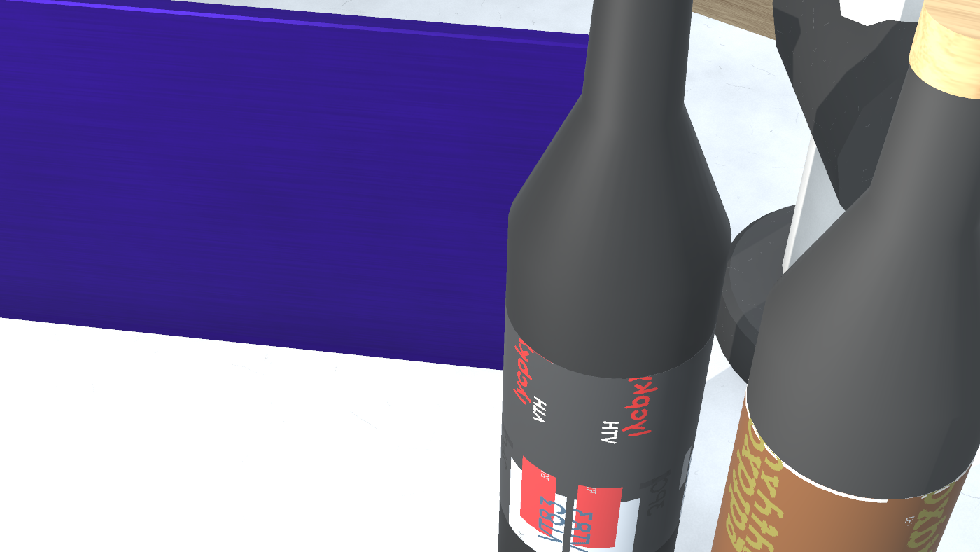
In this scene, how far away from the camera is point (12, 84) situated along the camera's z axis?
542 millimetres

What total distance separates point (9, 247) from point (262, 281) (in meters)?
0.12

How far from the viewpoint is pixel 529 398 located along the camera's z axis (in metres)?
0.47

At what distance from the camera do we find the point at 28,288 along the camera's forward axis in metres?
0.65

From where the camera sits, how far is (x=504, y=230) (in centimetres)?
57.1

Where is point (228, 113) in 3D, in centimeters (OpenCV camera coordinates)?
(-10.8, -6.7, 53.9)

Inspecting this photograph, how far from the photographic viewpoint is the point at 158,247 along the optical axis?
610 millimetres

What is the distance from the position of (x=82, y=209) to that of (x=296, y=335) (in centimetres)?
11.9

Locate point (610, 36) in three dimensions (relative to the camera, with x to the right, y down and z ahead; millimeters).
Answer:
(35, -70, 383)

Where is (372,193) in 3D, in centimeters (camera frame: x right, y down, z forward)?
(-5.1, -3.5, 56.4)

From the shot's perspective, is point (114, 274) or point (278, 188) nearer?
point (278, 188)

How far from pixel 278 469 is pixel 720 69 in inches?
16.31

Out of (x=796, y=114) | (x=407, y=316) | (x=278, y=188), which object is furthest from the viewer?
(x=796, y=114)

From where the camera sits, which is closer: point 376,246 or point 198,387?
point 376,246

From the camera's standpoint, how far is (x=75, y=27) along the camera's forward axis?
0.52 metres

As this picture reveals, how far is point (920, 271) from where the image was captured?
1.203ft

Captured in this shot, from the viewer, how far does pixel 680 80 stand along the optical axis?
1.296ft

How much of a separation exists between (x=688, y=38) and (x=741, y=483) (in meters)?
0.15

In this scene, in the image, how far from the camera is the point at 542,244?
0.42 m

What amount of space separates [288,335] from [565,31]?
1.106 ft

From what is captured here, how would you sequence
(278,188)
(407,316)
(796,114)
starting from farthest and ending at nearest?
(796,114) > (407,316) > (278,188)

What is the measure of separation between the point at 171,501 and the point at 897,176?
366mm

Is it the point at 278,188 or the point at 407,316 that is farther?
the point at 407,316
